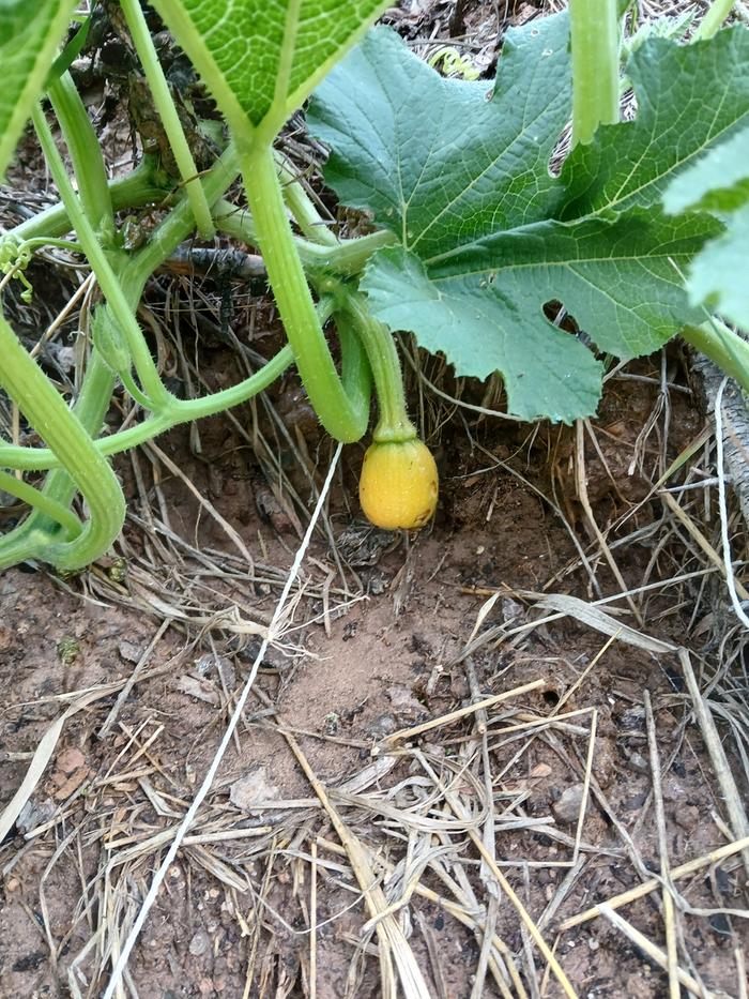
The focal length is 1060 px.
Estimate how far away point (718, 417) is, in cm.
52.4
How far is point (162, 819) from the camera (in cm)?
48.6
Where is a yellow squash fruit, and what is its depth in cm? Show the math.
Location: (398, 484)
Edge pixels: (397, 527), (400, 441)
Size in pixels = √((400 - 397)² + (527 - 441)²) = 86 px
Real size ≈ 4.6 cm
Distance = focal length · real size / size in pixels = 1060 · 4.6 / 86 = 56.7 cm
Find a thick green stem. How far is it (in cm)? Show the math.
Location: (299, 301)
Edge pixels: (247, 151), (346, 440)
Size in pixels = √((346 - 247)² + (440 - 151)²) = 305 px
Real size ≈ 13.8 cm
Distance = focal length · real size / size in pixels = 1060 · 13.8 / 305 = 48.0 cm
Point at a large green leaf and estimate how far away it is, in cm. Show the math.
Location: (444, 137)
Edge pixels: (331, 154), (566, 120)
Size in pixels = √((566 - 331)² + (154 - 120)²) = 237 px
Real size ≈ 11.5 cm
Distance = focal length · real size / size in pixels = 1060 · 11.5 / 237 = 51.4 cm
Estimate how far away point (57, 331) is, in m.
0.63
